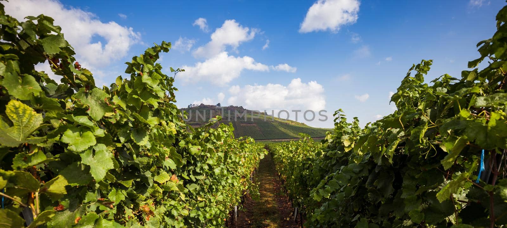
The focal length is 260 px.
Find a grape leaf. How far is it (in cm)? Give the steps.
Pixel: (98, 161)
Edge pixels: (93, 146), (102, 179)
Apparent size = √((102 - 93)² + (179 - 146)²) = 34 px
Actual size ≈ 12.7 cm
Distance from the camera = focal length · actual size / apparent size = 260 · 12.7 / 34 = 97.1 cm
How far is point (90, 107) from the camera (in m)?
1.064
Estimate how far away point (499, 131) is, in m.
0.757
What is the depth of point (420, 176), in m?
1.157
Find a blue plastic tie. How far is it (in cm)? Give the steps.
Pixel: (481, 167)
Edge pixels: (478, 182), (484, 150)
Apparent size = √((484 - 478)² + (182 - 150)²) = 33 px
Actual size ≈ 10.6 cm
Distance from the camera = focal length · actual size / apparent size = 260 · 10.6 / 33 = 83.5 cm
